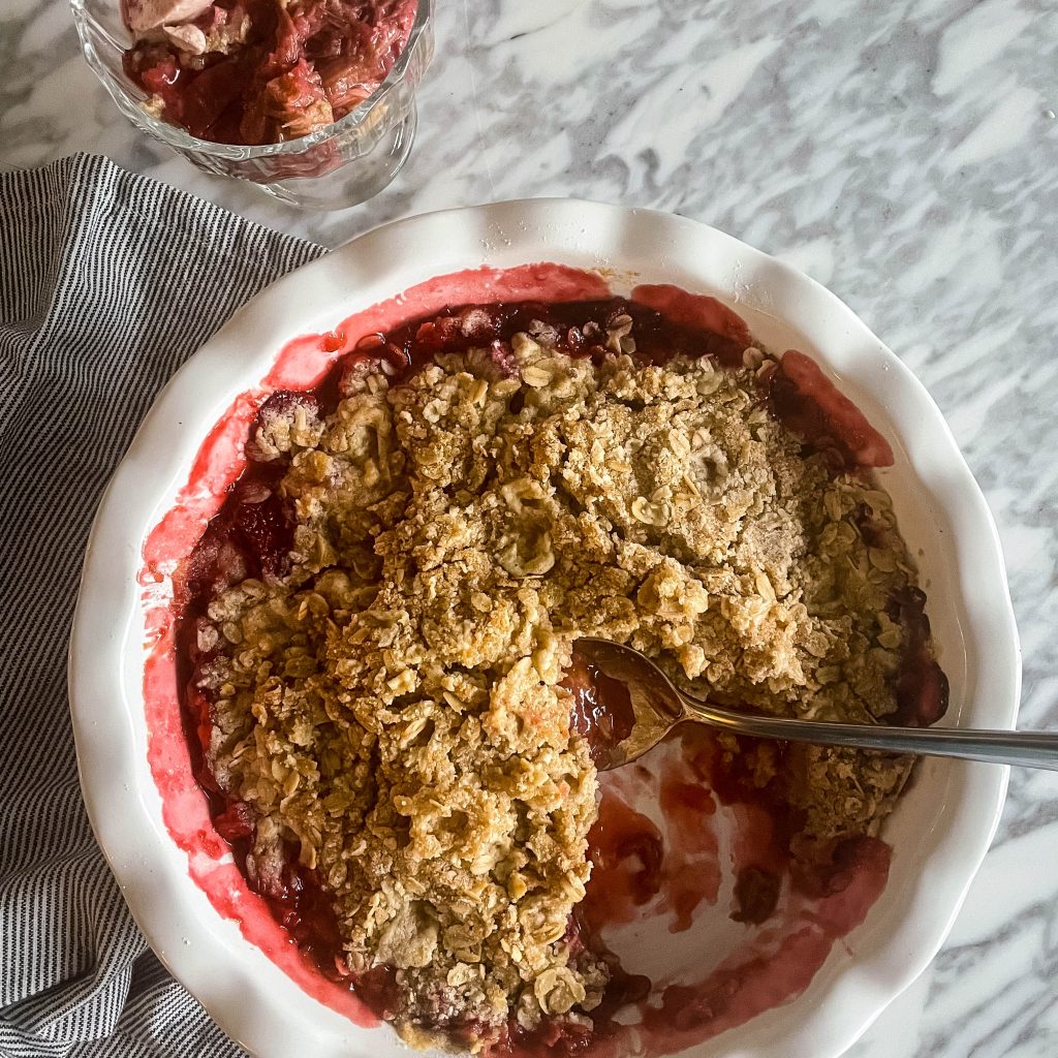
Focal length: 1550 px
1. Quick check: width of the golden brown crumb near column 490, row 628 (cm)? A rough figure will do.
20 cm
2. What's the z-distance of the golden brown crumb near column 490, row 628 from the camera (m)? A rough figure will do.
0.42 m
